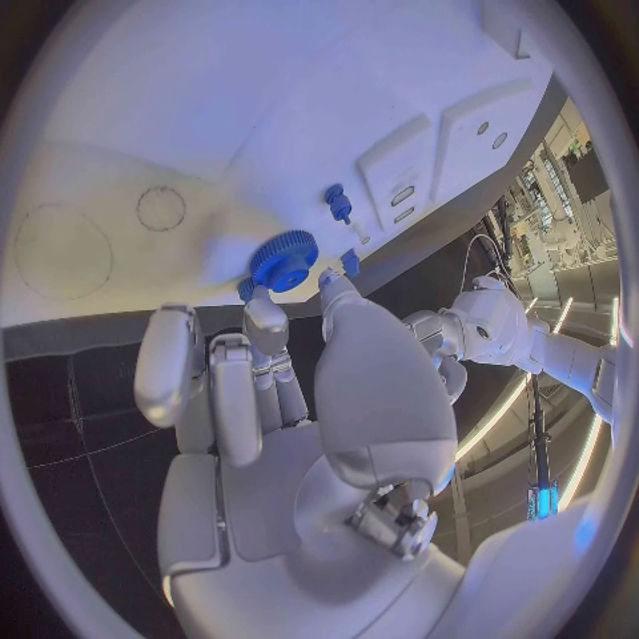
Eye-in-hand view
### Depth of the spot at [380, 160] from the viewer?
Approx. 0.089 m.

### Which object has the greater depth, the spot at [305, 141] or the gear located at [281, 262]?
The gear located at [281, 262].

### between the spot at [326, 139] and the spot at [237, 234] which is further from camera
The spot at [237, 234].

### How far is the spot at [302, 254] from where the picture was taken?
Approx. 0.143 m.

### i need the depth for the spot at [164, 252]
Approx. 0.080 m.

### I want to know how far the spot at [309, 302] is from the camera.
Approx. 0.352 m.

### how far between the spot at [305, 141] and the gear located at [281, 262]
Approx. 0.077 m.

